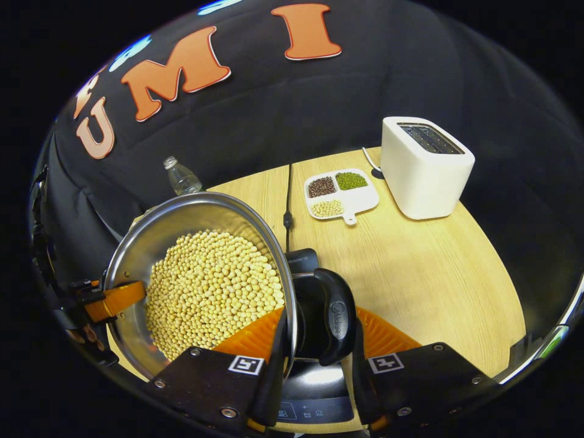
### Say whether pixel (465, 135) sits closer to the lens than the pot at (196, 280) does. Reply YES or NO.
NO.

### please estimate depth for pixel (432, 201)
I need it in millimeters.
About 264 millimeters.

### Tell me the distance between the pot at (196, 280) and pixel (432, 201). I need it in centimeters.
About 37.2 centimeters.

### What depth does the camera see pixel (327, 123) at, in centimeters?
About 50.2 centimeters.

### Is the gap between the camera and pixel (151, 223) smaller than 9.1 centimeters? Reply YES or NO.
NO.

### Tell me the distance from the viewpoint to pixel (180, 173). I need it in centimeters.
About 37.4 centimeters.

